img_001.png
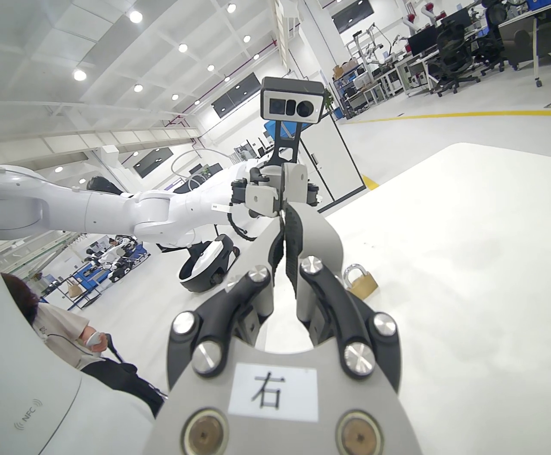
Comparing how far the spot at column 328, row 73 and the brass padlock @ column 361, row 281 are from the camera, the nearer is the brass padlock @ column 361, row 281.
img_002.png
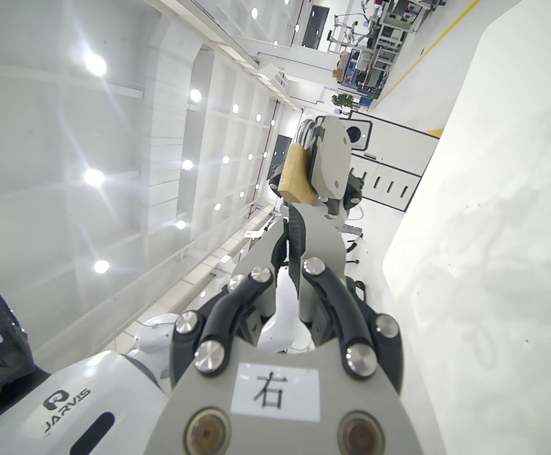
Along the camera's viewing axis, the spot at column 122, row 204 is 13 feet out.
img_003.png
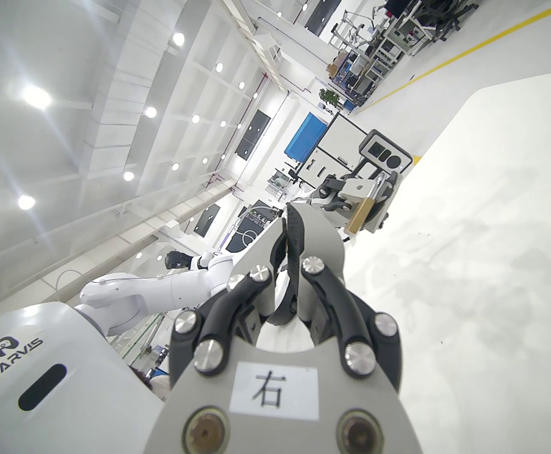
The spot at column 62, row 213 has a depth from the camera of 10 feet.
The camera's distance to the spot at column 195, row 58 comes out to 12 feet.
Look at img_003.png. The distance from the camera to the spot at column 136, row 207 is 15 feet.
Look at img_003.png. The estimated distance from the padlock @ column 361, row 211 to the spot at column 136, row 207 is 18 feet.
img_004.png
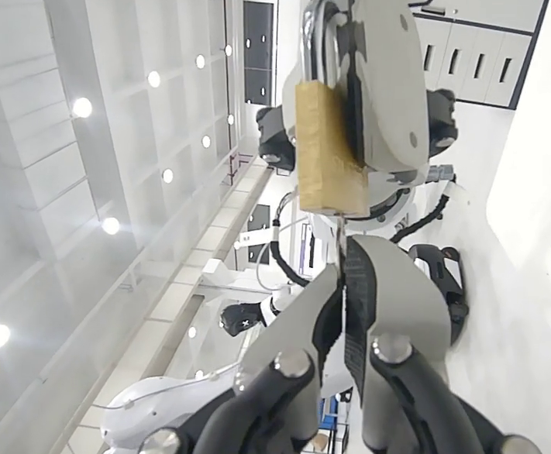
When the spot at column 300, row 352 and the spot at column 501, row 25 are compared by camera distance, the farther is the spot at column 501, row 25.
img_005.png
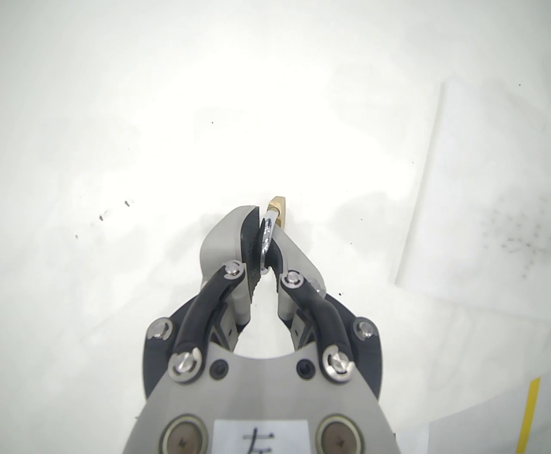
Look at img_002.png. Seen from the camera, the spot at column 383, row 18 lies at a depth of 17 feet.
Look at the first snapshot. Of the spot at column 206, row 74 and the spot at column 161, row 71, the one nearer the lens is the spot at column 161, row 71.
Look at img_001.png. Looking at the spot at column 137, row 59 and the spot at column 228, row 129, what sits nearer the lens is the spot at column 137, row 59.
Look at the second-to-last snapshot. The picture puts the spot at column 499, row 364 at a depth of 6 feet.
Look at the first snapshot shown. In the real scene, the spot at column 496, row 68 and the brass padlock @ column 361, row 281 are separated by 16 feet, point to point.
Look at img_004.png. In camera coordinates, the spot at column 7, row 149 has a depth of 12 feet.
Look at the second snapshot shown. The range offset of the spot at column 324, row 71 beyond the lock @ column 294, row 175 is 20 feet.
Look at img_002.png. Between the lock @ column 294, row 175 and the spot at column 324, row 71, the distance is 26 feet.
